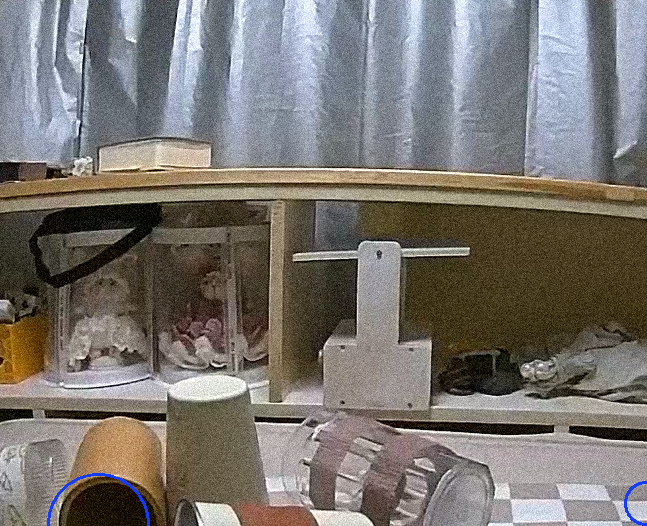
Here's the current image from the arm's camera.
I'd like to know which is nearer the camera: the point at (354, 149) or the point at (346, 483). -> The point at (346, 483)
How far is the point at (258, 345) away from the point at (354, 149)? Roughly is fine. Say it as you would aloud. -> Thirty-seven centimetres
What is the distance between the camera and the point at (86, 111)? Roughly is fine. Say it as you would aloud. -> One hundred twenty-one centimetres
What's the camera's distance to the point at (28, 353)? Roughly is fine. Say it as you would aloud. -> Ninety-eight centimetres
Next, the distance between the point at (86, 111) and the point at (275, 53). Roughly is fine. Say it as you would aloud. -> Thirty-five centimetres
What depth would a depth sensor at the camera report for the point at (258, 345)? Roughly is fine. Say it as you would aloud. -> Ninety-three centimetres
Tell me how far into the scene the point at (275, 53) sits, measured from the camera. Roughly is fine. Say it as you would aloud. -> One hundred twelve centimetres
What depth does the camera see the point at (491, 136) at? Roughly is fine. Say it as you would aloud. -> One hundred seven centimetres
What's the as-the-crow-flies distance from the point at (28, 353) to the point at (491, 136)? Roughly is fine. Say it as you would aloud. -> Seventy-four centimetres
